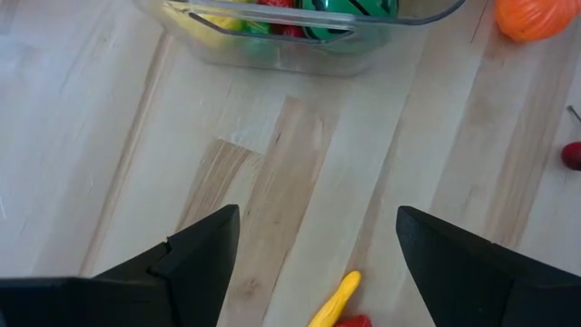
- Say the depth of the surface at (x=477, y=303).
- 6.7 centimetres.
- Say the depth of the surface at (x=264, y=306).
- 22.3 centimetres.
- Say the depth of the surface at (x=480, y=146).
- 22.9 centimetres.
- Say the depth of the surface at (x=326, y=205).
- 22.5 centimetres.
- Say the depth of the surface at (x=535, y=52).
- 23.0 centimetres.
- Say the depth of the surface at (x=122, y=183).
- 21.8 centimetres.
